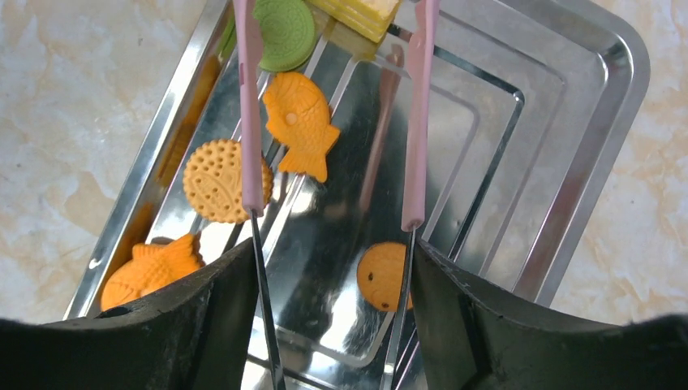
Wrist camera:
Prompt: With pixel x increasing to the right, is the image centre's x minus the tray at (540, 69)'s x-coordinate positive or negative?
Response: negative

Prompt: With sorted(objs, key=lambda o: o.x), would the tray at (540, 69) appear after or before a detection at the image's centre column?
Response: after

